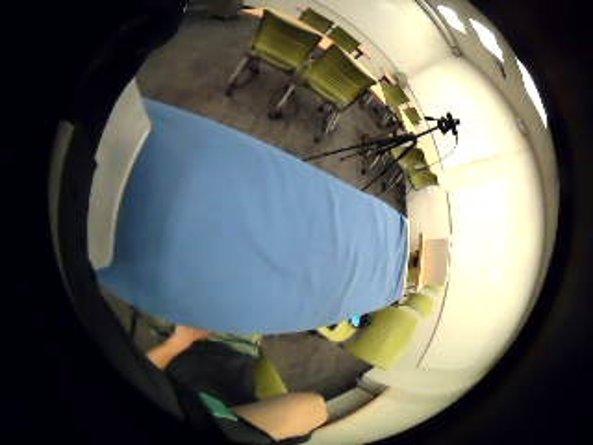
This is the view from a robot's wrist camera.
**Question:** Which of these two is further from the camera: the spot at pixel (323, 256), the spot at pixel (184, 282)? Return JSON.
**Answer:** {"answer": "spot at pixel (323, 256)"}

**Question:** Which of these two is further from the camera: the spot at pixel (256, 158), the spot at pixel (267, 88)? Return JSON.
**Answer:** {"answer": "spot at pixel (267, 88)"}

**Question:** Which of these two is further from the camera: the spot at pixel (310, 108), the spot at pixel (295, 180)? Return JSON.
**Answer:** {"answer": "spot at pixel (310, 108)"}

**Question:** Tell me the distance between the camera and the spot at pixel (275, 223). I need it in metres. Return JSON.
**Answer:** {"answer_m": 0.319}

